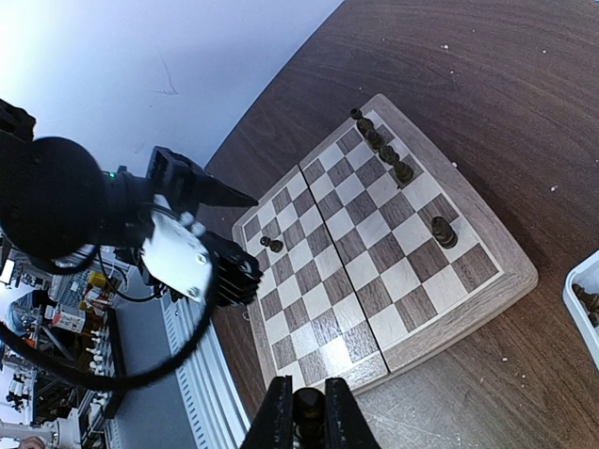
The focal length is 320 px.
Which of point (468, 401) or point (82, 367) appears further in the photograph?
point (82, 367)

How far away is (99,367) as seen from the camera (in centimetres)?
66.1

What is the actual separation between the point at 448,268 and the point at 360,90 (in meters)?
0.308

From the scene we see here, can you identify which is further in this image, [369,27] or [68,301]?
[68,301]

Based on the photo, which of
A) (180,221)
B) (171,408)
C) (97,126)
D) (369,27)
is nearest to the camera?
(180,221)

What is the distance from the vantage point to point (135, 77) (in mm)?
566

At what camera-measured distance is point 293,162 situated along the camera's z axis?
1.569 ft

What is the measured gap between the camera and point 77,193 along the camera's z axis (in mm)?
123

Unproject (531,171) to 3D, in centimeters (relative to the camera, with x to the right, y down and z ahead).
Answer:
(21.3, -4.8, 23.7)

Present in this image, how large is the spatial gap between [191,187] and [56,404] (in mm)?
4001

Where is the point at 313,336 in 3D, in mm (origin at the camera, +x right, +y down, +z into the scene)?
(13, 112, 306)

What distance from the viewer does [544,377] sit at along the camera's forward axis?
0.568 feet

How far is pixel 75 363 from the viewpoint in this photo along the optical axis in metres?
2.553

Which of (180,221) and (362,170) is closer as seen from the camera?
(180,221)

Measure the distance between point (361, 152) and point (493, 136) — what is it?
0.491ft

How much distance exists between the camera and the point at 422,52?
1.253ft

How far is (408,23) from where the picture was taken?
1.397 ft

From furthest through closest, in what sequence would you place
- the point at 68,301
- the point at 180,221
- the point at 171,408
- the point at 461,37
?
the point at 68,301
the point at 171,408
the point at 461,37
the point at 180,221

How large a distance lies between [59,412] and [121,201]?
3.903 meters

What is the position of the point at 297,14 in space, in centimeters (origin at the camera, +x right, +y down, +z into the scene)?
(-0.7, -47.7, 61.9)

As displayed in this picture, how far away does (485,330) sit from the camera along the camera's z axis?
0.728 ft

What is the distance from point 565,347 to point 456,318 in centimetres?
9.6

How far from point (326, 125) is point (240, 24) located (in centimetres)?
35.5
